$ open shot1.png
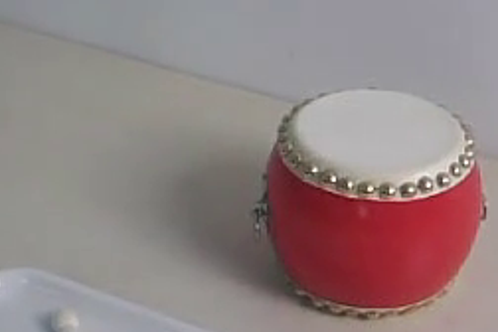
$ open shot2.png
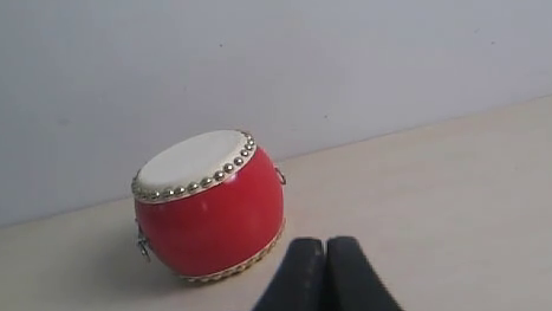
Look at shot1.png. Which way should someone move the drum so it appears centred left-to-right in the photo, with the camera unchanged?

left

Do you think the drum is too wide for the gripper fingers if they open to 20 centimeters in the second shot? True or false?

false

